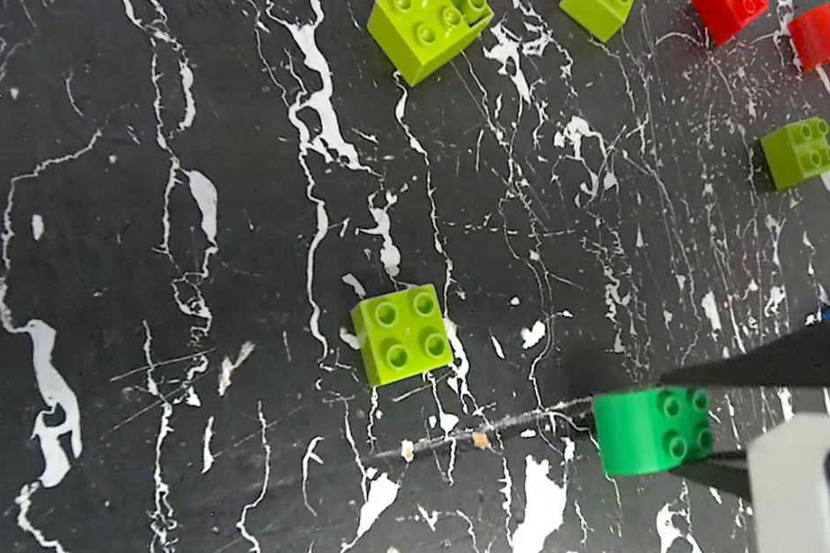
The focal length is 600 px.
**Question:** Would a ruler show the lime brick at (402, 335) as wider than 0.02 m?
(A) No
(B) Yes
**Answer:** (B)

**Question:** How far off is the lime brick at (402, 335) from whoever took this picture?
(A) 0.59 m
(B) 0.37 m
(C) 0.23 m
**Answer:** (C)

